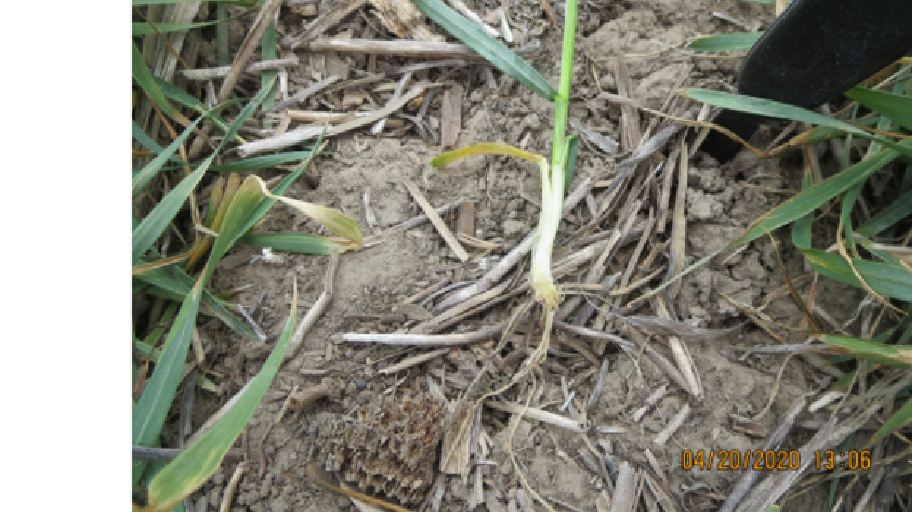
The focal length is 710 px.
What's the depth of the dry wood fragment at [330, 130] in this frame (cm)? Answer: 30.9 cm.
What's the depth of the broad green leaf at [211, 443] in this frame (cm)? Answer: 23.1 cm.
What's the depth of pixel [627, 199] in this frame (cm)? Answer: 30.2 cm.
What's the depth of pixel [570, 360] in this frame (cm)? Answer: 28.9 cm.
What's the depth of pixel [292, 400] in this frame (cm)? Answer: 27.6 cm.
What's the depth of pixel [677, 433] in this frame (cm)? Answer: 28.1 cm.
